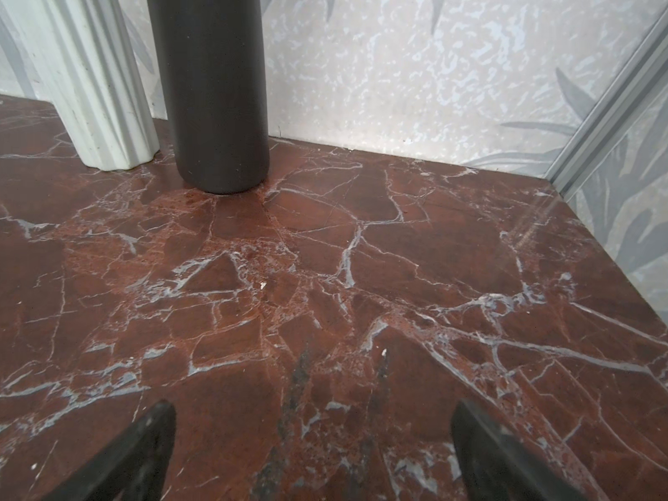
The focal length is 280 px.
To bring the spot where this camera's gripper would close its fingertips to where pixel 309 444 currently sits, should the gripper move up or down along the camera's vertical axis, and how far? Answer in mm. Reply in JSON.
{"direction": "down", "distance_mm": 50}

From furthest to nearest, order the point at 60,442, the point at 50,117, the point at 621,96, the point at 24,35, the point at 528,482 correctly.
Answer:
the point at 621,96 → the point at 50,117 → the point at 24,35 → the point at 60,442 → the point at 528,482

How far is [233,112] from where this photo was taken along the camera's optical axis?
9.55 inches

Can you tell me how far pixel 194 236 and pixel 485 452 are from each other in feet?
0.796

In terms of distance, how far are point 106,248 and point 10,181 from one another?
148 millimetres

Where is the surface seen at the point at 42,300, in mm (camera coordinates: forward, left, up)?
(181, 206, -33)

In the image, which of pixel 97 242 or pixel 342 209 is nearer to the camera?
pixel 97 242

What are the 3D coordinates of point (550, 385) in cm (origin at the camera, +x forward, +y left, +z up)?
(20.6, -14.7, -8.7)

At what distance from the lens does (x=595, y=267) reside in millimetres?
302

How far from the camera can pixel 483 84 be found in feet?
1.254

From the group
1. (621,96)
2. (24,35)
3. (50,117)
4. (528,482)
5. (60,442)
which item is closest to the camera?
(528,482)

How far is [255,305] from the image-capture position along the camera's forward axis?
0.683ft

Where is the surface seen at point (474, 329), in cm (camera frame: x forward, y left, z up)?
(22.7, -10.7, -5.7)

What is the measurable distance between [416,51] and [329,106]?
0.124m

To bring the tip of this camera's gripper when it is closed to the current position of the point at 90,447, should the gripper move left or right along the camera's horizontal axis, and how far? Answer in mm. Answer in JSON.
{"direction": "left", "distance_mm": 118}

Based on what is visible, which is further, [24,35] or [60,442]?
[24,35]

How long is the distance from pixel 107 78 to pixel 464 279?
36.2 cm

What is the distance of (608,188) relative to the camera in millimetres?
390

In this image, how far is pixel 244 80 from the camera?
0.235 meters

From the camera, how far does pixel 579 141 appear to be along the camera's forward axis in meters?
0.410

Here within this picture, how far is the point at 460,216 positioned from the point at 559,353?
5.88 inches

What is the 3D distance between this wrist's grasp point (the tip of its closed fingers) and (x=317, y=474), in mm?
81

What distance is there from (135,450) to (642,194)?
503mm

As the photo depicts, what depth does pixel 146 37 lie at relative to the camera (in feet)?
1.164

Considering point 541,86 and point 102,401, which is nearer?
point 102,401

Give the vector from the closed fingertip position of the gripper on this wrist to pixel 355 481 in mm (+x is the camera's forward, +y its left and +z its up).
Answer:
(56, -20, -63)

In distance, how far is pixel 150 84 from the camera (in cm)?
39.1
